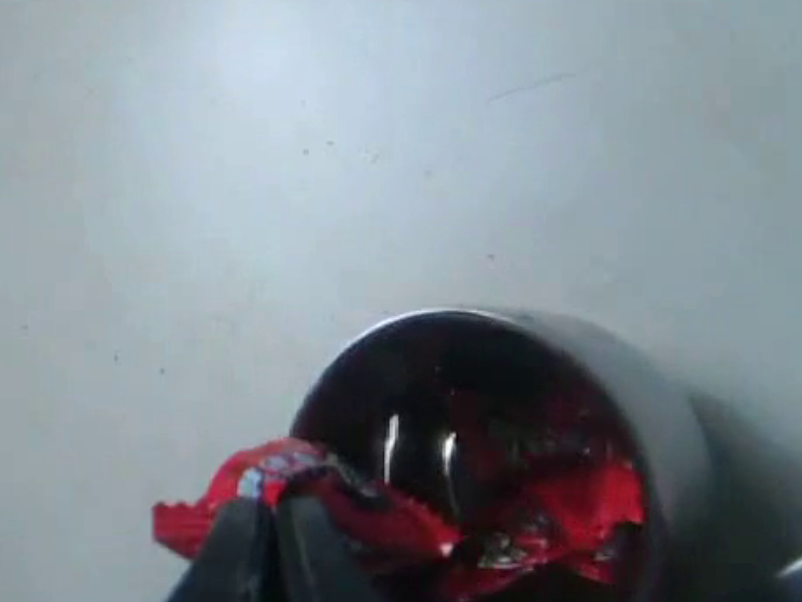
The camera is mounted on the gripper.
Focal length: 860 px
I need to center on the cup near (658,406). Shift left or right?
Right.
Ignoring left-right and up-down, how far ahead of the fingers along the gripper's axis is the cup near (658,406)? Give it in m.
0.038 m.
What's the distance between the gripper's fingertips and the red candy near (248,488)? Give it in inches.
0.4 in.
